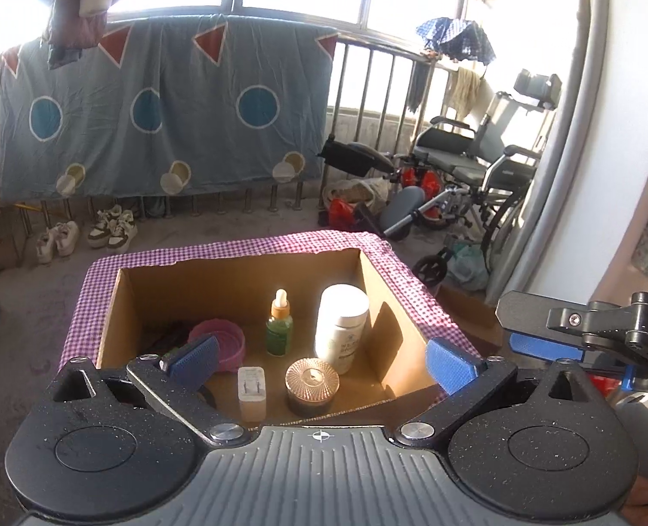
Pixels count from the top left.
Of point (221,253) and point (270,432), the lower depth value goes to point (270,432).
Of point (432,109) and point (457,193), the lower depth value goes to point (457,193).
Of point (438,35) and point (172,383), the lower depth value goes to point (172,383).
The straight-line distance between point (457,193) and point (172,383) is 116 centimeters.
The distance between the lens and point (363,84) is 149 centimeters.
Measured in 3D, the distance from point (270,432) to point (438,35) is 159 centimeters.
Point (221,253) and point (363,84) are 136 centimeters apart.
